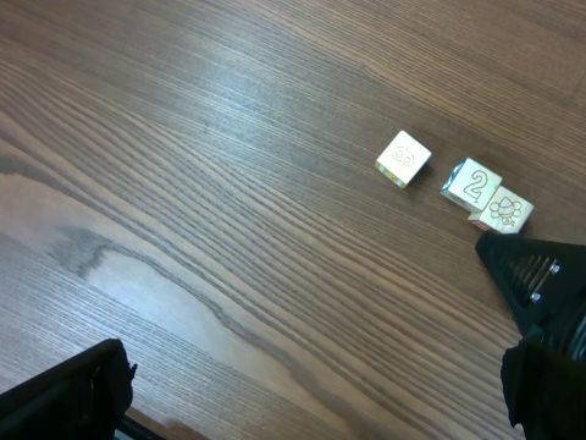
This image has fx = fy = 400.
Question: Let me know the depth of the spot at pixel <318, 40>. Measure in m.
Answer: Roughly 0.333 m

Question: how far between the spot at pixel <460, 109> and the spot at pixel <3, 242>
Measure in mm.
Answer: Roughly 415 mm

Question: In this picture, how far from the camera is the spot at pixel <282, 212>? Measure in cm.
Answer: Roughly 33.4 cm

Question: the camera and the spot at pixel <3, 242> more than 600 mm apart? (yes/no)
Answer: No

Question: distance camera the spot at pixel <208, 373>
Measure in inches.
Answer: Roughly 13.4 in

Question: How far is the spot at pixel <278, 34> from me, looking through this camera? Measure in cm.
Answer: Roughly 33.8 cm

